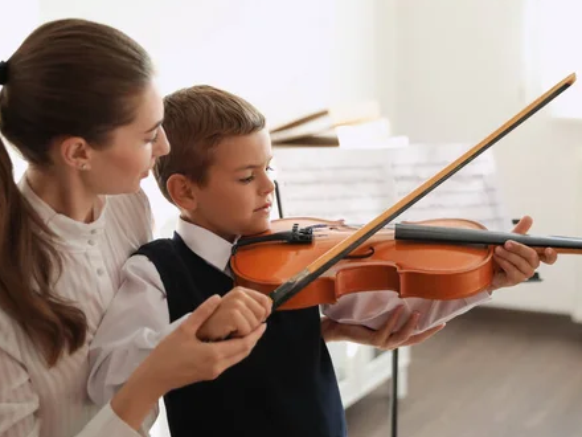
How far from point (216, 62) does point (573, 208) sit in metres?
1.78

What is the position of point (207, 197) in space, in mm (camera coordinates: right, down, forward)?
(-128, -31, 1399)

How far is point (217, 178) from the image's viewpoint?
4.54 feet

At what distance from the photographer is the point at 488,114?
3.67 metres

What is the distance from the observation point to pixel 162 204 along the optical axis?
7.23ft

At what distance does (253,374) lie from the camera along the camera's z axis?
131 centimetres

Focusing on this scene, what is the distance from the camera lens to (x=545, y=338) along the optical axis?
3.59 metres

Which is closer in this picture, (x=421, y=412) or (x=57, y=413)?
(x=57, y=413)

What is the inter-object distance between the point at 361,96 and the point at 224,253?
2210 mm

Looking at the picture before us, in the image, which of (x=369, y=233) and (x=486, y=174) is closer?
(x=369, y=233)

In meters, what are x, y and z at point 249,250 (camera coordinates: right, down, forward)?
(-0.06, 0.05, 1.41)

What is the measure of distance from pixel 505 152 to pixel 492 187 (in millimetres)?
1767

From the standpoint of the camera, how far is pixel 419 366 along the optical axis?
3370 millimetres

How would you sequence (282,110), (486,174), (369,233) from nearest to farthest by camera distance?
(369,233) → (486,174) → (282,110)

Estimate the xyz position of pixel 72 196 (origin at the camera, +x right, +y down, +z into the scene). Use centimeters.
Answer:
(-29, -3, 123)

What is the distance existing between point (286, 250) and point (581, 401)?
1.92 meters

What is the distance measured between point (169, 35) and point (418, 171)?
76cm

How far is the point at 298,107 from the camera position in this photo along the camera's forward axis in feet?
9.65

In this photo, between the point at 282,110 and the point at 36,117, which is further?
the point at 282,110

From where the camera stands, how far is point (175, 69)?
2.29m

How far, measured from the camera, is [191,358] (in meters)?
1.05

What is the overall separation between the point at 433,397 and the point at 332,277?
1.90 metres

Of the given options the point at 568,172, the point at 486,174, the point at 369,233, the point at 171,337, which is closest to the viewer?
the point at 171,337
